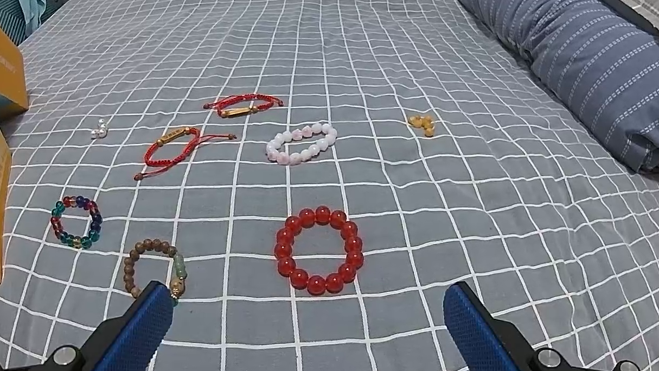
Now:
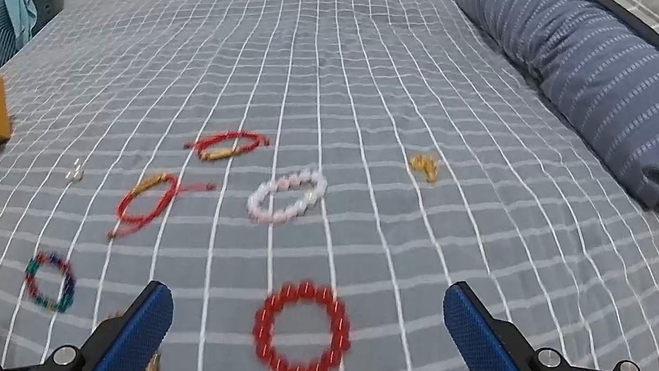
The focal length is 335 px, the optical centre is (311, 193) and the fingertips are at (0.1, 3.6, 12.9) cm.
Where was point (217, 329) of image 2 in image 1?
[241, 251]
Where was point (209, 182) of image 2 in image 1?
[230, 133]
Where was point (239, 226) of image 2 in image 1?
[259, 166]
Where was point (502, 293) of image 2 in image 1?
[498, 227]
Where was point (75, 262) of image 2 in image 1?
[101, 202]
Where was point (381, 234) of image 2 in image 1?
[386, 175]
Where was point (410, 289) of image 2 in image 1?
[414, 214]
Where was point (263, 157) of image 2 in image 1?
[278, 114]
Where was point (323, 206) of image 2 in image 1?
[334, 152]
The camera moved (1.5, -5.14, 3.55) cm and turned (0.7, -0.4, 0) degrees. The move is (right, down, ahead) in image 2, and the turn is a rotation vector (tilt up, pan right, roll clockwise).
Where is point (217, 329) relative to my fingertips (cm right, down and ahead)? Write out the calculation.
In image 1: (241, 251)
Lens distortion: too large to triangulate
Estimated depth ≈ 22.1 cm
Right of the camera ≈ -6.8 cm
Down from the camera ≈ 9.8 cm
Offset = (right, down, depth) - fingertips = (-6.8, 9.8, 22.1) - (0.1, 3.6, 12.9) = (-6.9, 6.2, 9.2) cm
Between the fingers? no
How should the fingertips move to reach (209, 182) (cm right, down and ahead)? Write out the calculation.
In image 1: (230, 133)
Lens distortion: small
Without the rotation = (230, 133) rotated by (-0.7, 0.4, 0) degrees = (233, 137)
Shift in y = 137 - 182 = -45 px
Pixels from centre = 137 - 193 = -56 px
Depth = (focal length * move down - pixels from centre * move ahead) / shift = (335 * (-5.14) - (-56) * 3.55) / (-45) = (-1721.9 - (-198.8)) / (-45) = -1523.1 / (-45) = 33.8 cm
Right of the camera ≈ -10.6 cm
Down from the camera ≈ -1.2 cm
Offset = (right, down, depth) - fingertips = (-10.6, -1.2, 33.8) - (0.1, 3.6, 12.9) = (-10.7, -4.8, 20.9) cm
Between the fingers? no
